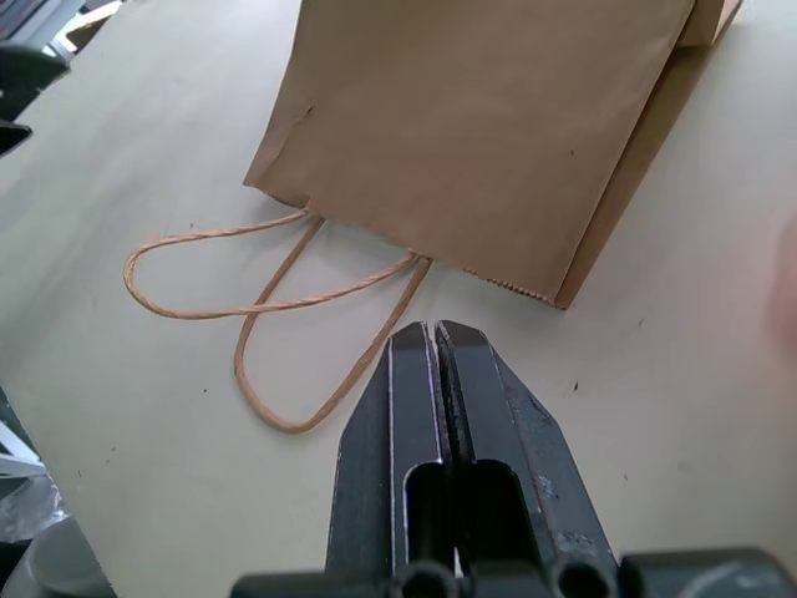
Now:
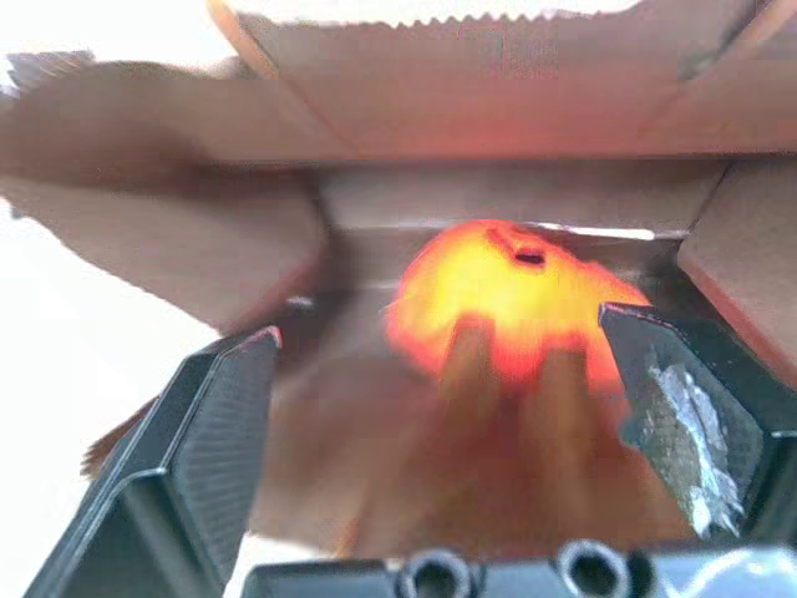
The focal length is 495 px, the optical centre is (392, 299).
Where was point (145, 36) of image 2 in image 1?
out of view
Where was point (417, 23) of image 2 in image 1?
out of view
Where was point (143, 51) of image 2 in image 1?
out of view
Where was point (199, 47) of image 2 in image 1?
out of view
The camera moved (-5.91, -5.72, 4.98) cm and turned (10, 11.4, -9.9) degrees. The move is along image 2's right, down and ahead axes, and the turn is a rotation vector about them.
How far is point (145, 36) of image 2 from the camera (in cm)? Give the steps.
In image 1: out of view, so can't triangulate
Depth ≈ 7.8 cm
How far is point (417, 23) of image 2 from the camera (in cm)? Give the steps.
In image 1: out of view, so can't triangulate
Depth ≈ 7.5 cm
